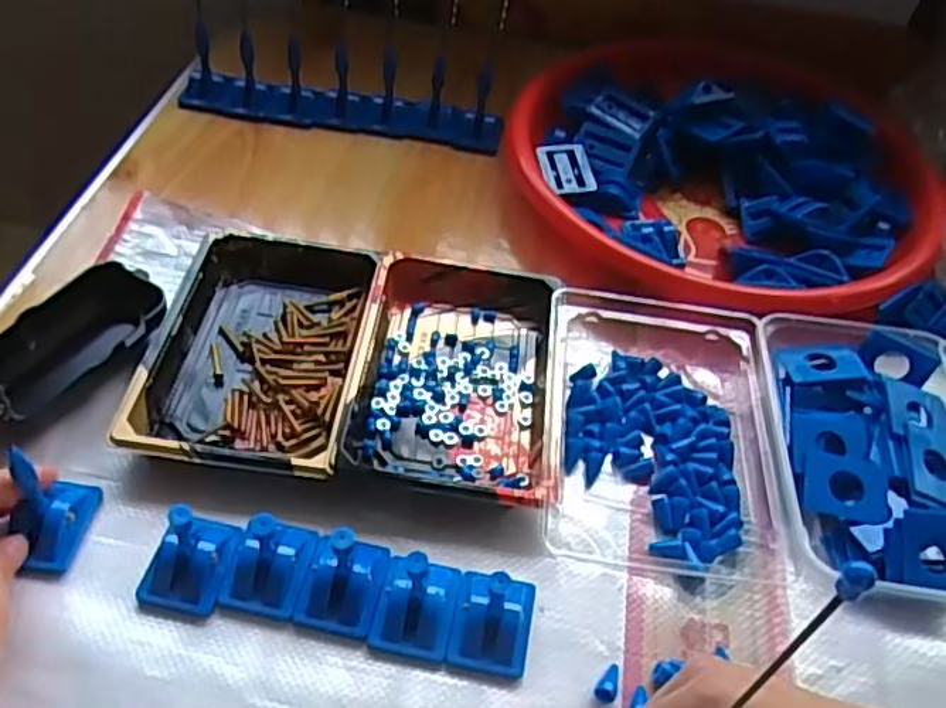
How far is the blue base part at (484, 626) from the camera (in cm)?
36.6
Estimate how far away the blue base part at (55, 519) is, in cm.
36.8
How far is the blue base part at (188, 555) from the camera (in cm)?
36.2
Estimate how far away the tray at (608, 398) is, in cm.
44.4
